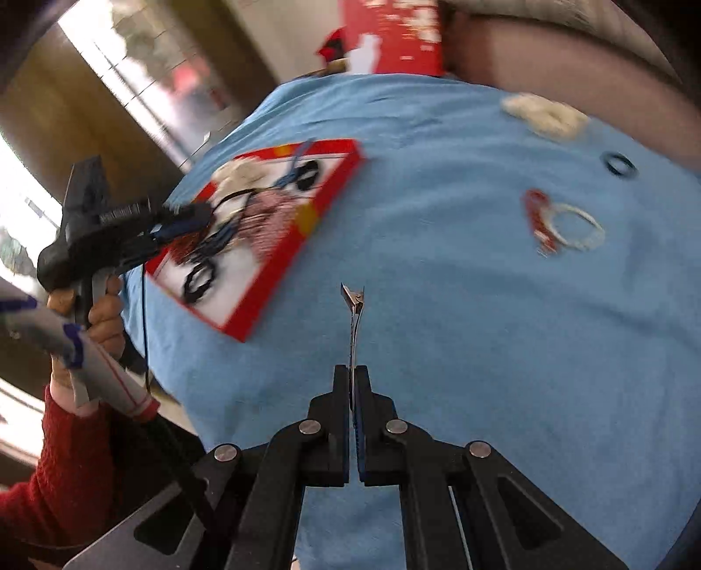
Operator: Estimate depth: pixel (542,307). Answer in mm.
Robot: 158
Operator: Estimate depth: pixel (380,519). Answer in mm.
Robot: 130
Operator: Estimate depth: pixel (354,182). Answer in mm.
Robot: 287
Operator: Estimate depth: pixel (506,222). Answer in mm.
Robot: 199
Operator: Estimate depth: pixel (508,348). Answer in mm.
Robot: 156
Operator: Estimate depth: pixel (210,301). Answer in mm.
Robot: 271
